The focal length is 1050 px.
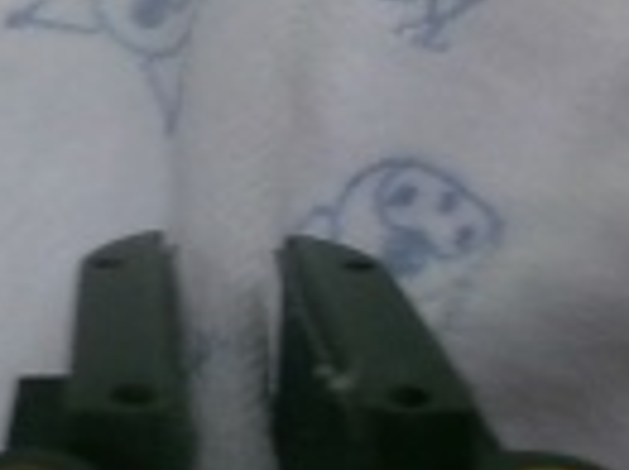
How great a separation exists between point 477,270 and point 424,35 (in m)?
0.036

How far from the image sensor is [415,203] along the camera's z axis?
119 millimetres

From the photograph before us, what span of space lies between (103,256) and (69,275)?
0.016 meters

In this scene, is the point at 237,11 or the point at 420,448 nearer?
the point at 420,448

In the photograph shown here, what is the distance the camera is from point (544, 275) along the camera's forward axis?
11.2cm

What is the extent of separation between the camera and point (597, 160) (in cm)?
12.1

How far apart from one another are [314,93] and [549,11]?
33 millimetres

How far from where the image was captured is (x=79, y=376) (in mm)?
79

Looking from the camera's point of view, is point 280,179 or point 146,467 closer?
point 146,467

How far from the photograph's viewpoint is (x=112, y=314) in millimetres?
89

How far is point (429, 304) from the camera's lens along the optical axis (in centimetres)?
11.1

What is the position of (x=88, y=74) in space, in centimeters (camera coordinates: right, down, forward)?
(-2.9, -2.1, 13.1)

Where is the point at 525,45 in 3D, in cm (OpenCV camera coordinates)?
(2.5, -2.3, 13.4)

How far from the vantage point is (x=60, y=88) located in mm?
130

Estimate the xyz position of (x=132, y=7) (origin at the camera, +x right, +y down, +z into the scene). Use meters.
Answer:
(-0.024, -0.030, 0.136)

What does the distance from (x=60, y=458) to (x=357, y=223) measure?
0.177ft

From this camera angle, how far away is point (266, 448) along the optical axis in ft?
0.316

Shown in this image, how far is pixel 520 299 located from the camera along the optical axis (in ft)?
0.361
